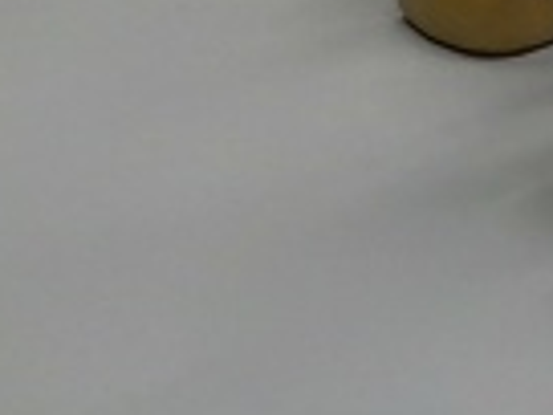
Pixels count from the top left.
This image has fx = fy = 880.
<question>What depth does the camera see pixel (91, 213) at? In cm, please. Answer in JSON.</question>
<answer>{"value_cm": 26.3}</answer>
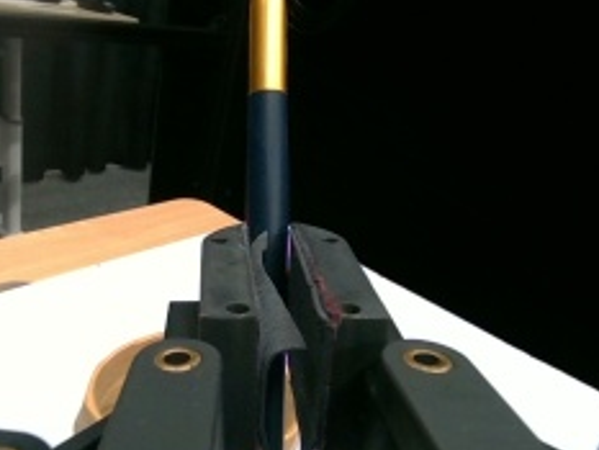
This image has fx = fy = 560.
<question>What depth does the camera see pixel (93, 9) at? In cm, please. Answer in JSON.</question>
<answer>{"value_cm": 123.7}</answer>
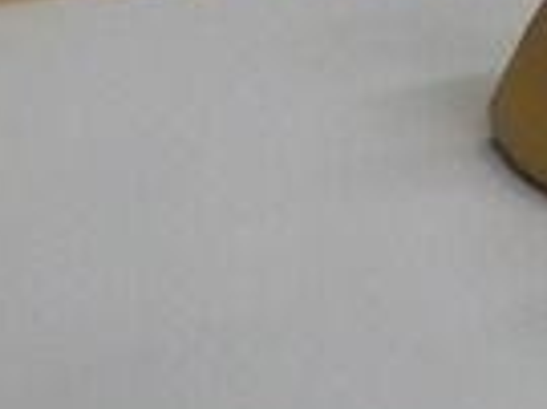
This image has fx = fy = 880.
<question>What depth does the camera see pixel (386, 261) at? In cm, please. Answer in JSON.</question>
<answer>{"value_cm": 26.1}</answer>
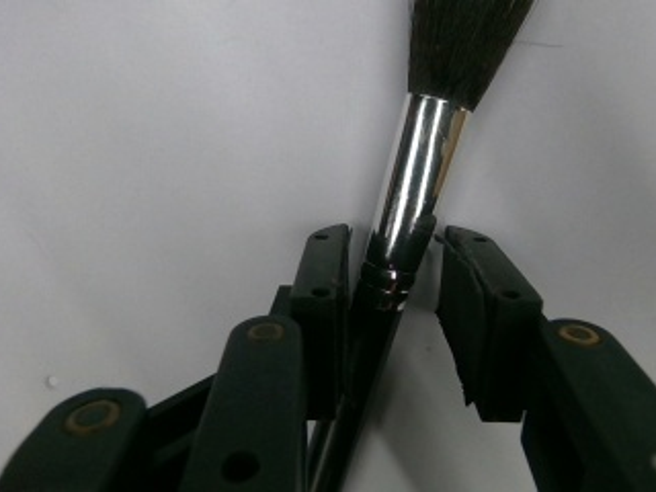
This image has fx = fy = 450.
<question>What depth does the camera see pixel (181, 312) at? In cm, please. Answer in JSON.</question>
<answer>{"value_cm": 11.8}</answer>
